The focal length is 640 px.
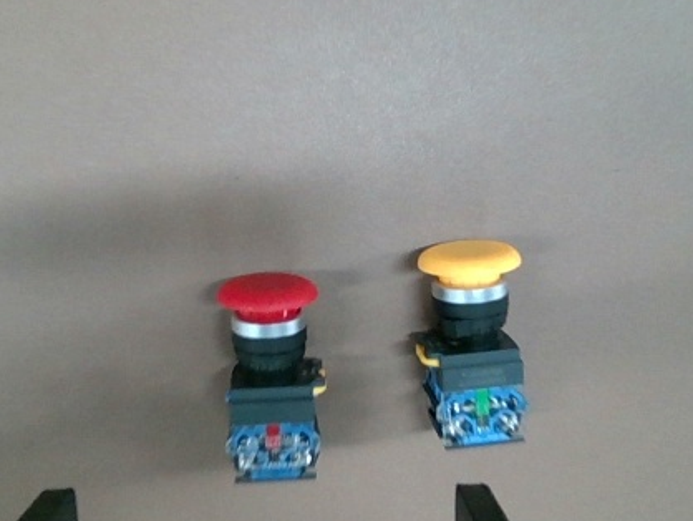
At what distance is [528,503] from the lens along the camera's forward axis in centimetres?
29.1

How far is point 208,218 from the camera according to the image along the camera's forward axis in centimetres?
25.4

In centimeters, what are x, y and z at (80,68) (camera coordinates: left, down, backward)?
(10.2, -7.3, -23.8)

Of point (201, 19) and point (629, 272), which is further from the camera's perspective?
point (629, 272)

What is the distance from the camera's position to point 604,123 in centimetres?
26.5

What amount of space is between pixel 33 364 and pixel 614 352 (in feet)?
0.805

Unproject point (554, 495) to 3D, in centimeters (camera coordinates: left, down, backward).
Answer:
(-9.3, 10.5, -29.1)

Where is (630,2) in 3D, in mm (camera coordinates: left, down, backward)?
(-111, -101, -257)

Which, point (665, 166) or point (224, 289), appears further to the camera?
point (665, 166)

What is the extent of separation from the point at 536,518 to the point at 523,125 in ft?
0.570

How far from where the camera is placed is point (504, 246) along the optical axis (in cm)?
25.0

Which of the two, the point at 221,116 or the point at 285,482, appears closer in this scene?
the point at 221,116

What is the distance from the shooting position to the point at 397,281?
10.54 inches

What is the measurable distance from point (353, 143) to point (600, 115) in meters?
0.101

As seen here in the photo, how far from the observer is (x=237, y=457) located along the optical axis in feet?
0.807

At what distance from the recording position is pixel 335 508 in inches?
11.07

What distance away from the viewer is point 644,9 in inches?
10.17

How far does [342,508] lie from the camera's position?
0.281 m

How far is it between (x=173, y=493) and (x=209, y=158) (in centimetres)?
14.4

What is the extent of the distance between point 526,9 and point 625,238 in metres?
0.102

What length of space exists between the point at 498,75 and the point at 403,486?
7.00 inches
